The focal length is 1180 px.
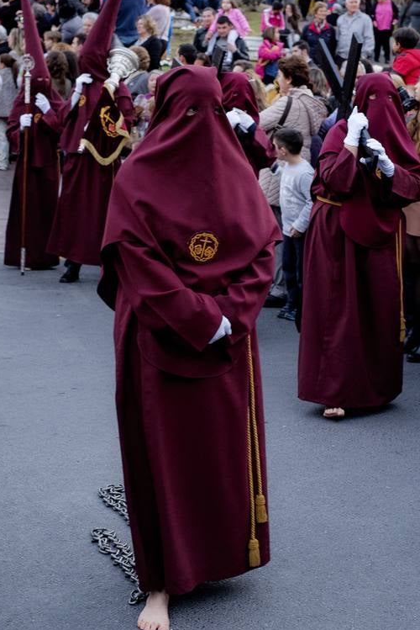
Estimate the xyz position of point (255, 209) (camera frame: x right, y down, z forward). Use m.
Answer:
(0.18, -0.41, 4.52)

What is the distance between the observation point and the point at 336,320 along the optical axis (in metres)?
7.20

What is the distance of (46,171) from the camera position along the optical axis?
1152 centimetres

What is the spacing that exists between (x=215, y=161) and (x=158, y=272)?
467 millimetres

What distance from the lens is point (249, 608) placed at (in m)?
4.70

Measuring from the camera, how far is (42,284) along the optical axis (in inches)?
429

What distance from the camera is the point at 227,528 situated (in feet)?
15.0

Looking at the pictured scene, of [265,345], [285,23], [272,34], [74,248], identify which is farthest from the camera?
[285,23]

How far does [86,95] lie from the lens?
422 inches

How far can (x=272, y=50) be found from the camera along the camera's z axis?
16943mm

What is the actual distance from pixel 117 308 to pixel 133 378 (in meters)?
0.31

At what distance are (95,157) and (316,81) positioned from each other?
218cm

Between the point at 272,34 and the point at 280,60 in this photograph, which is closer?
the point at 280,60

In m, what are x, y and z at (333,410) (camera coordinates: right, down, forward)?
(0.75, 0.58, 7.20)

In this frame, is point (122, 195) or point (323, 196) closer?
point (122, 195)

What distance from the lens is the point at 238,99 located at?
868cm

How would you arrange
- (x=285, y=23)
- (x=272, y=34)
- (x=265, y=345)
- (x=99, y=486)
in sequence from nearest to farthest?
1. (x=99, y=486)
2. (x=265, y=345)
3. (x=272, y=34)
4. (x=285, y=23)

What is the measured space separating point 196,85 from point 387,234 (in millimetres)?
3182

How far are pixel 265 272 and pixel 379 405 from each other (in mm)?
3031

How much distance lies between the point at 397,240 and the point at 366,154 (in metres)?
0.72

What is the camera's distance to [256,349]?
4707 millimetres

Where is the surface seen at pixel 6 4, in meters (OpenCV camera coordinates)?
(-3.36, -5.12, 19.36)

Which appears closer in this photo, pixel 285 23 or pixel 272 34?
pixel 272 34
